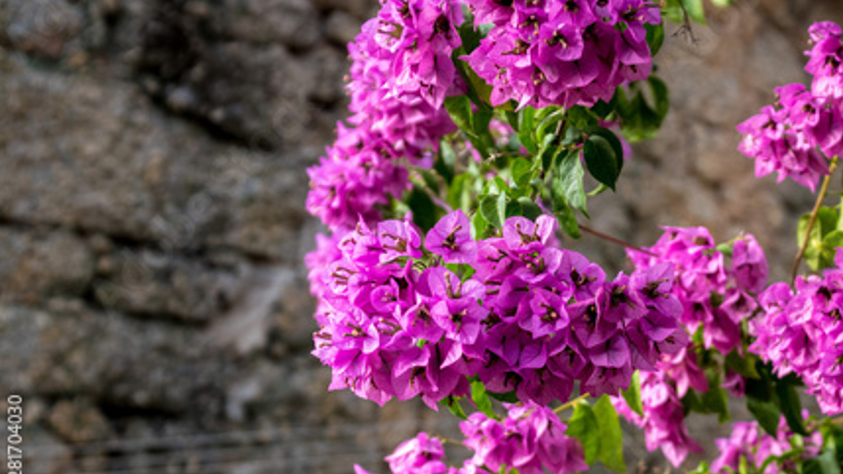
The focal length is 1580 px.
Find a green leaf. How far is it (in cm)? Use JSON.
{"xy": [610, 435], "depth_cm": 126.5}
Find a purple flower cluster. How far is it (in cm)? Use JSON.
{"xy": [488, 313], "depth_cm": 100.9}
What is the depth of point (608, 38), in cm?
105.9
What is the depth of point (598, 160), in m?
1.11
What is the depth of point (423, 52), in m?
1.10
